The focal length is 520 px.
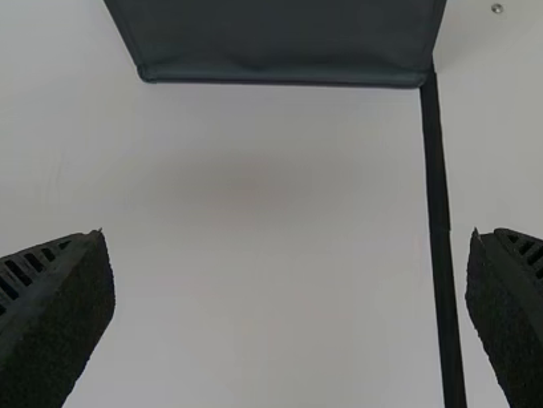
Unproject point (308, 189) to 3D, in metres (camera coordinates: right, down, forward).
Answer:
(0.035, -0.014, 0.487)

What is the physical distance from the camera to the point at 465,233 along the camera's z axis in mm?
458

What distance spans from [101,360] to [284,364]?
0.147 metres

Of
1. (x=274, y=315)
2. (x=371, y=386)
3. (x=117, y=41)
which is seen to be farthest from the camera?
(x=117, y=41)

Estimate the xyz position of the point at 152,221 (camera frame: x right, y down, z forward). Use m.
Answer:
(-0.106, 0.016, 0.484)

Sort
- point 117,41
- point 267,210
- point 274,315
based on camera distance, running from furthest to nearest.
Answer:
point 117,41 > point 267,210 > point 274,315

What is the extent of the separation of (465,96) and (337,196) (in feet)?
0.581

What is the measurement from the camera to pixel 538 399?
76 millimetres

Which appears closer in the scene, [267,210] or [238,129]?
[267,210]

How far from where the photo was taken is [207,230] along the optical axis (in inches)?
18.73

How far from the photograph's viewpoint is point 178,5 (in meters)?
0.464

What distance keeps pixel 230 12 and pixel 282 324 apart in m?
0.274

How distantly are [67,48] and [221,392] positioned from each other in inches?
15.55

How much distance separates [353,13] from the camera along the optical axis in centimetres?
45.4

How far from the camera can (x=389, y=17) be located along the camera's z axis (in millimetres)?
455

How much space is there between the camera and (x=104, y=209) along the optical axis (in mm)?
492

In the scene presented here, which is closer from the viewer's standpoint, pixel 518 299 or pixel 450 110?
pixel 518 299

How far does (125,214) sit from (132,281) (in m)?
0.064

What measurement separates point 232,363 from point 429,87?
33.4 centimetres

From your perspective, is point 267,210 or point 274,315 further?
point 267,210

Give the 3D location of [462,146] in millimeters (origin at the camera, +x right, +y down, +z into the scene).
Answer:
(187, -56, 496)

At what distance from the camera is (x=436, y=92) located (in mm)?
526

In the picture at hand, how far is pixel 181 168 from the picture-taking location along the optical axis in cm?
50.6
